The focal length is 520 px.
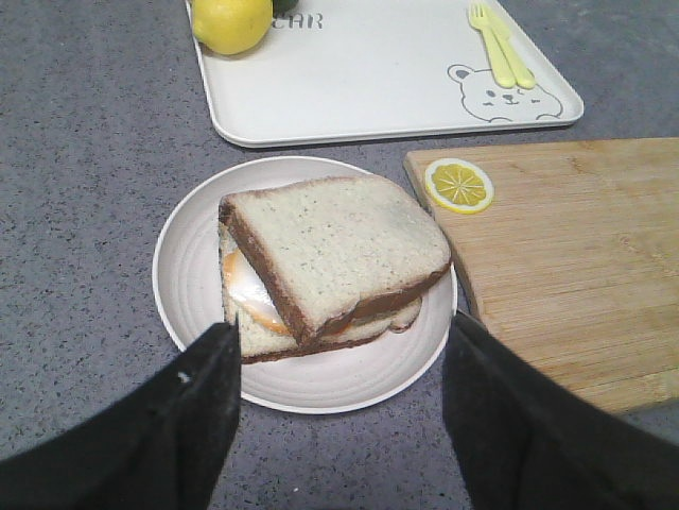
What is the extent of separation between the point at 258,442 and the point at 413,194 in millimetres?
231

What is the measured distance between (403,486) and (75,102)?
38.2 centimetres

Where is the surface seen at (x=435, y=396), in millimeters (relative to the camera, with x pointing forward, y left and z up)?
(328, -60, -104)

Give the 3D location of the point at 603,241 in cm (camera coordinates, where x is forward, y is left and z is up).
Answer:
(41.5, -20.8, -0.8)

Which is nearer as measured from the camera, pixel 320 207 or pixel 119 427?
pixel 119 427

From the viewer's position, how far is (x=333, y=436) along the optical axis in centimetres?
30.3

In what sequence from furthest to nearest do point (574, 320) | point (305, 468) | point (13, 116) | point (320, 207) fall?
point (13, 116) > point (574, 320) > point (320, 207) > point (305, 468)

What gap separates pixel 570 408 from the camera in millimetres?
78

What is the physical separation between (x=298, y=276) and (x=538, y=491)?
8.96 inches

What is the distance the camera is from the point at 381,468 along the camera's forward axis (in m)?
0.296

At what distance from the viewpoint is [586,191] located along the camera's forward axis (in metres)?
0.449

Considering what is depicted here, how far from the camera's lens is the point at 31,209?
362mm

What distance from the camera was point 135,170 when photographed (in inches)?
15.72

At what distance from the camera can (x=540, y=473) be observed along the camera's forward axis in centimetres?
7.5

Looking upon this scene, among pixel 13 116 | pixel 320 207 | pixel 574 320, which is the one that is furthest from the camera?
pixel 13 116

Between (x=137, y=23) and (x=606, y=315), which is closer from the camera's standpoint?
(x=606, y=315)

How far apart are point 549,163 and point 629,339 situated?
0.557 ft

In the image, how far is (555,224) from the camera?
418 mm

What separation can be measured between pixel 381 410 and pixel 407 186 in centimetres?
19.3

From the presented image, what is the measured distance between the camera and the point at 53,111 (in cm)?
42.3

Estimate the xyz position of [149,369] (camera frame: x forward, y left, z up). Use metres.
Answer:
(0.308, 0.113, -0.081)

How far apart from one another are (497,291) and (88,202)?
0.973 ft
